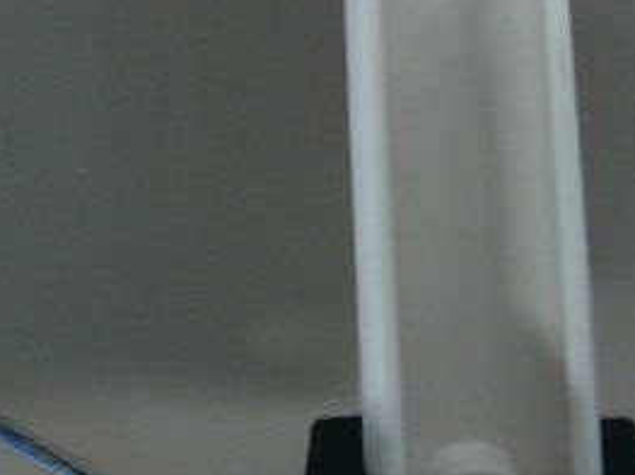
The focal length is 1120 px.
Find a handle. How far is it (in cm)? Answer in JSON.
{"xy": [464, 141], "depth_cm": 14.6}
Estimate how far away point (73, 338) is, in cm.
25.4
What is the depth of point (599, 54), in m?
0.25
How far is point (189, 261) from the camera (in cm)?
25.2
